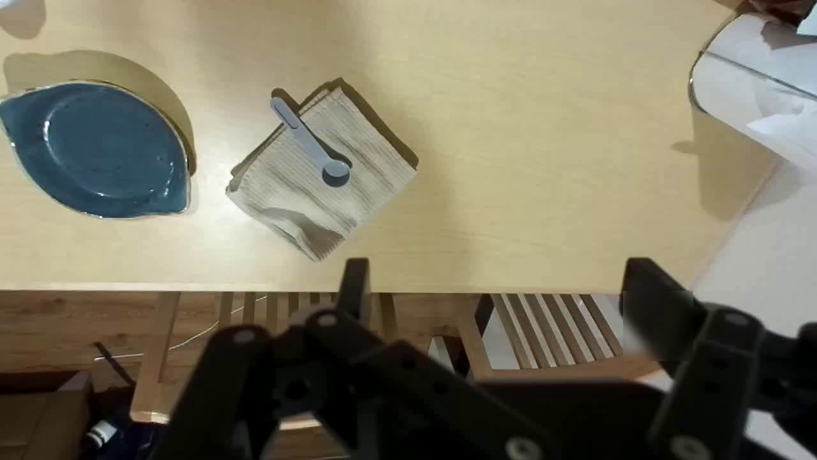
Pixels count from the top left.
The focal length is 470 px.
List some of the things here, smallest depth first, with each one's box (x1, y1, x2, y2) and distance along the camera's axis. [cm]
1. blue ceramic dish: [0, 80, 190, 218]; 58.1 cm
2. beige folded cloth: [227, 87, 416, 261]; 65.4 cm
3. grey measuring spoon: [271, 96, 350, 187]; 65.6 cm
4. wooden slatted chair: [454, 294, 659, 379]; 105.0 cm

